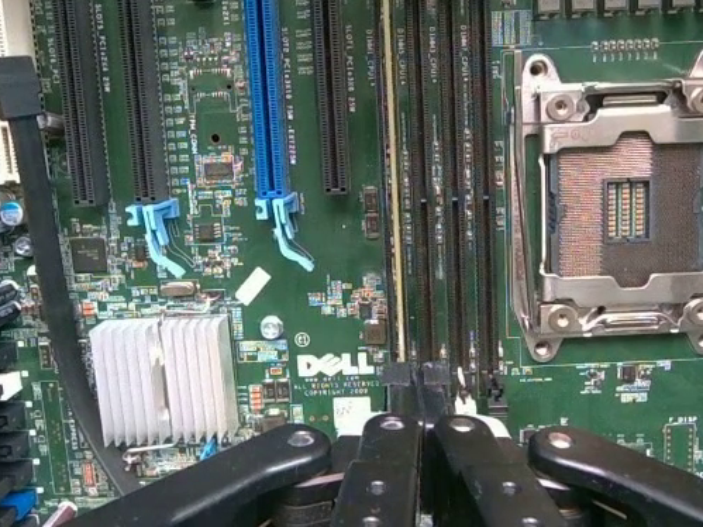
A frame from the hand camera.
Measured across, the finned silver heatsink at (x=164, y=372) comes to 1.8 inches.
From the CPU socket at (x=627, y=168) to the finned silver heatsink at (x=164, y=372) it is 6.7 inches.
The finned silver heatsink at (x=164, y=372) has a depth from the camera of 7.4 inches.
